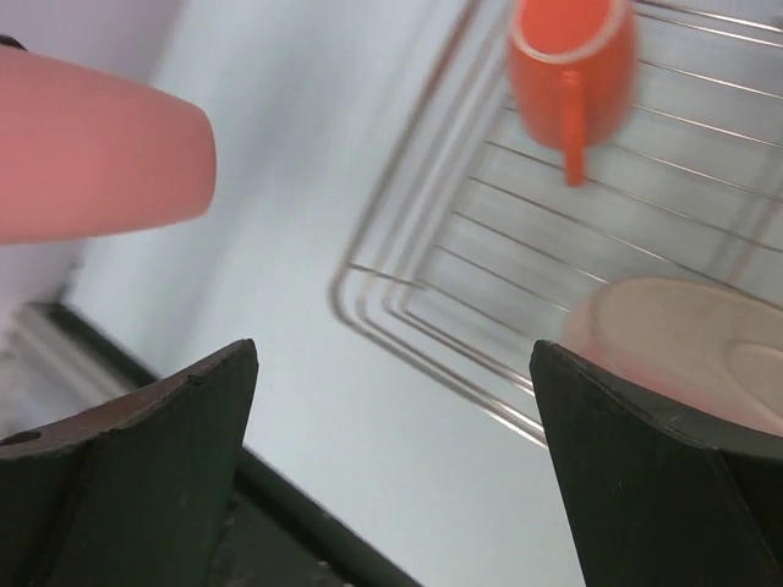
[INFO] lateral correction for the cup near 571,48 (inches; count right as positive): +3.7
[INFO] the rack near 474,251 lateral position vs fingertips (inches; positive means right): +2.5
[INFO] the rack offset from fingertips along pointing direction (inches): 7.6
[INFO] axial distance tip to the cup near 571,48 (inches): 7.1
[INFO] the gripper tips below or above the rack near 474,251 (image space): below
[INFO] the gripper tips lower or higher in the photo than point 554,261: lower
